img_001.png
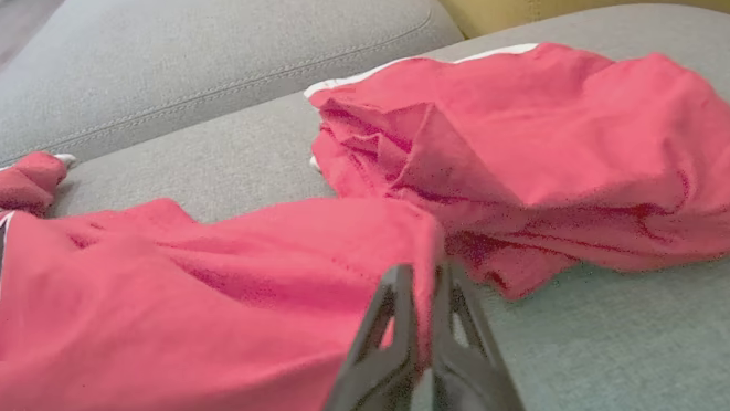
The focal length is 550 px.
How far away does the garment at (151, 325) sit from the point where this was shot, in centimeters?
It's about 13.2 centimeters away.
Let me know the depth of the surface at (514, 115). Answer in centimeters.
23.2 centimeters, roughly.
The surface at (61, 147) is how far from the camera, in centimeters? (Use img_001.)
The depth is 53.9 centimeters.
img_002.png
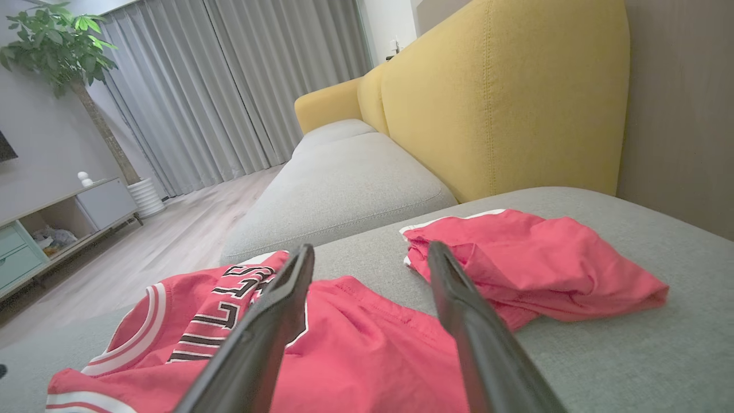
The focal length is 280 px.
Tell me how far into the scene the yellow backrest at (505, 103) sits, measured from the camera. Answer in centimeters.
It's 49.8 centimeters away.
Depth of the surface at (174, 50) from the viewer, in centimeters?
Maybe 297.9 centimeters.
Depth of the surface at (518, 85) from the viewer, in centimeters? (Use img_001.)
The depth is 24.9 centimeters.
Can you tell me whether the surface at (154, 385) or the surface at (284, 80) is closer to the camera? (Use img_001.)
The nearer one is the surface at (154, 385).
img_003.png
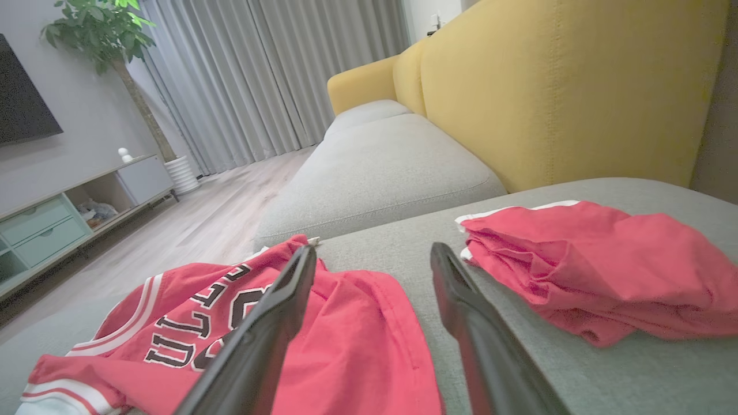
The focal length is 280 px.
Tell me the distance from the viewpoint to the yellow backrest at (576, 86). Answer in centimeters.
43.6 centimeters, roughly.
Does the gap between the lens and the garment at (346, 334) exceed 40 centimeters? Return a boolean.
False
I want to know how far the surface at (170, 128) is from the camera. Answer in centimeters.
I'd say 329.9 centimeters.
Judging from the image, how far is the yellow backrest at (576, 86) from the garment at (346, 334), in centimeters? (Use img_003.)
I get 51.1 centimeters.
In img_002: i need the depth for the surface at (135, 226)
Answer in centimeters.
Depth: 267.6 centimeters.
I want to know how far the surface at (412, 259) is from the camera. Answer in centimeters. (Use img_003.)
About 30.6 centimeters.
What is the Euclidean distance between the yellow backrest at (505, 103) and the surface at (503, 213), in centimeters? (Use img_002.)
roughly 28.3 centimeters
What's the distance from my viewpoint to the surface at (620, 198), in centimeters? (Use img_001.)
Approximately 15.7 centimeters.
